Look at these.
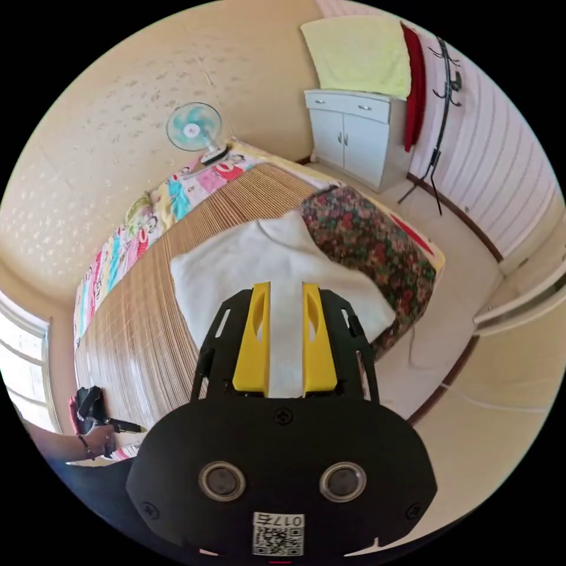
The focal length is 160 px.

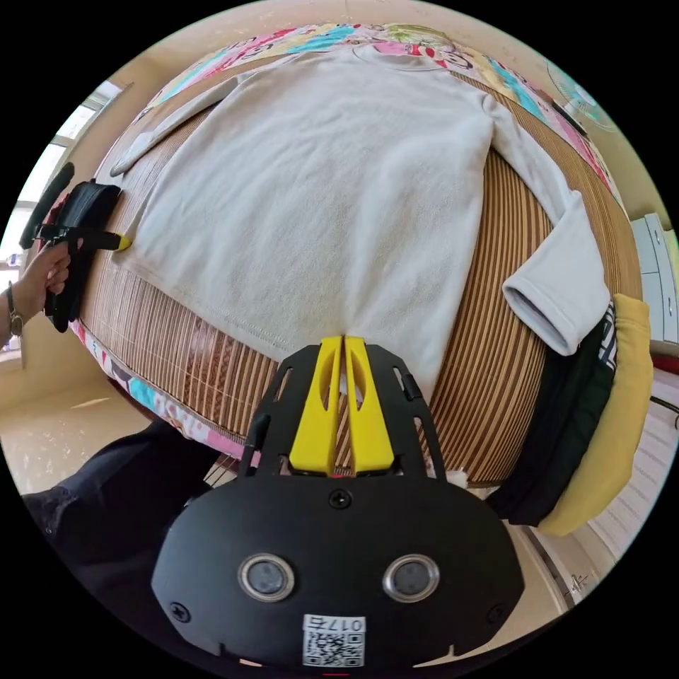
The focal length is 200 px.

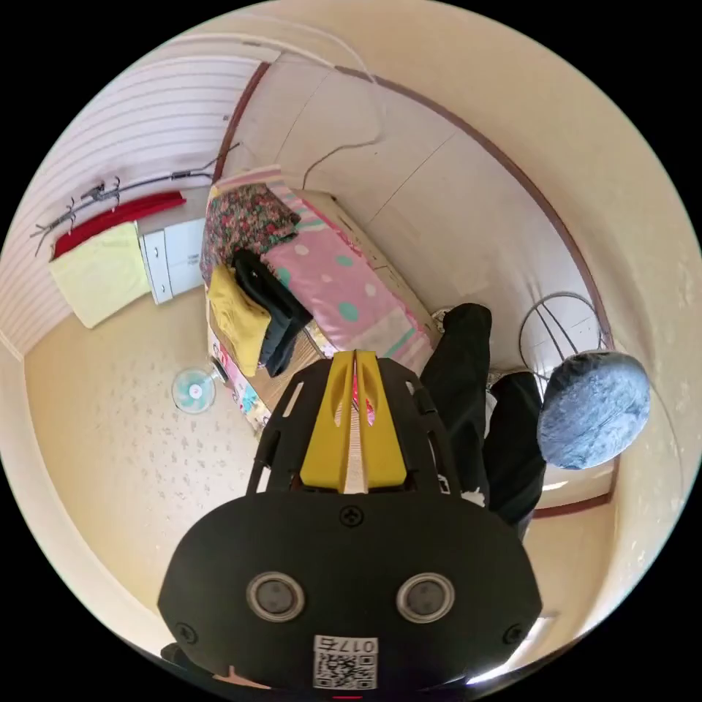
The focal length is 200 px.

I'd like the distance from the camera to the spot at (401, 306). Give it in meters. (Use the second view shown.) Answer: ~0.189 metres.
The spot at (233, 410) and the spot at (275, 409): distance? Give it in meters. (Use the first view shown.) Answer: ~0.014 metres.
